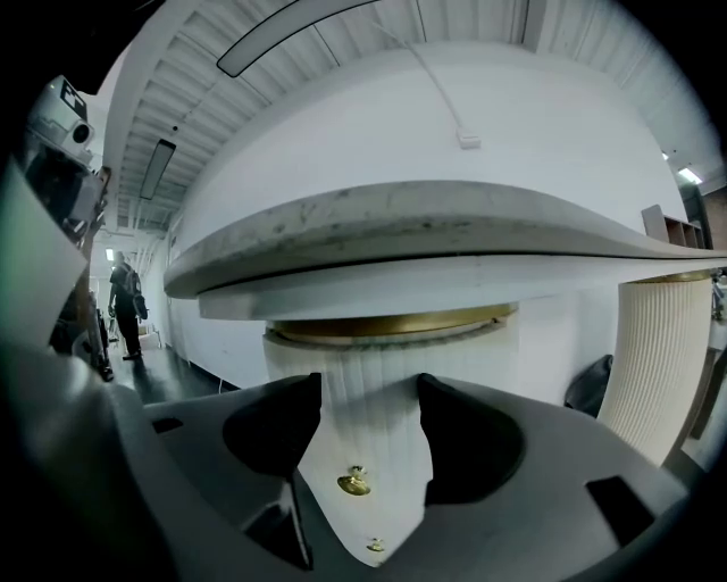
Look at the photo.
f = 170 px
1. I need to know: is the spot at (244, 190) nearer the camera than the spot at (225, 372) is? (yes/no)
Yes.
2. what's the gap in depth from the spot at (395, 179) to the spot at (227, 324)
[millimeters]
451 mm.
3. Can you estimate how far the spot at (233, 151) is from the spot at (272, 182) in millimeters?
1023 mm.
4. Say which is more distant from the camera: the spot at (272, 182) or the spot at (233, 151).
The spot at (233, 151).
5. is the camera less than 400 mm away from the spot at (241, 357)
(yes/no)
No.
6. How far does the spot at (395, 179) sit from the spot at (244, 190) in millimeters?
1112 mm.
